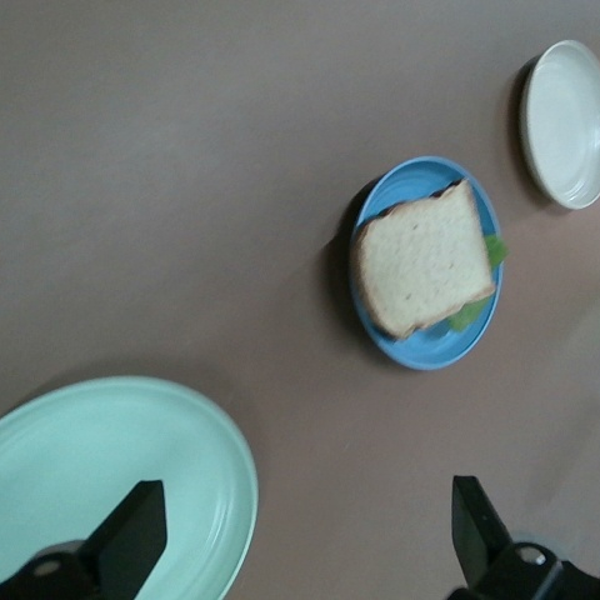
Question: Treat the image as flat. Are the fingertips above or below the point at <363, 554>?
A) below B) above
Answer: B

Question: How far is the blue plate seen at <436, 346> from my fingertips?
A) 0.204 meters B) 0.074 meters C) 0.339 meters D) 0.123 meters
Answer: C

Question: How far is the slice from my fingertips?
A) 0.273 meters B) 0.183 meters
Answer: A

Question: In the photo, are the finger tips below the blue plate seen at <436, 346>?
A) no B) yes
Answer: B

